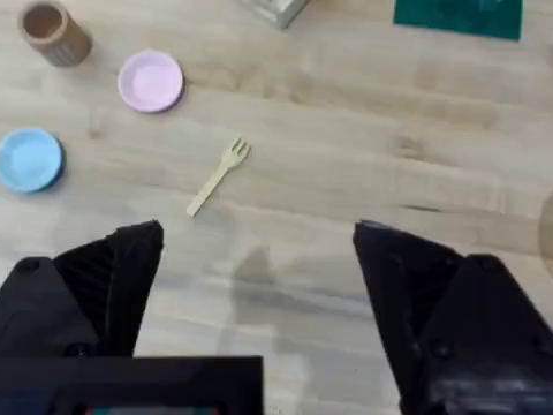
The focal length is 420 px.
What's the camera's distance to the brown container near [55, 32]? 18.2 inches.
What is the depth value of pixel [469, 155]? 20.4 inches.
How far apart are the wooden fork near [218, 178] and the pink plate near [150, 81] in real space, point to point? 5.9 inches.
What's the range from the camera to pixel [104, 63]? 20.4 inches.
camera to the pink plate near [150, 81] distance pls 20.2 inches.
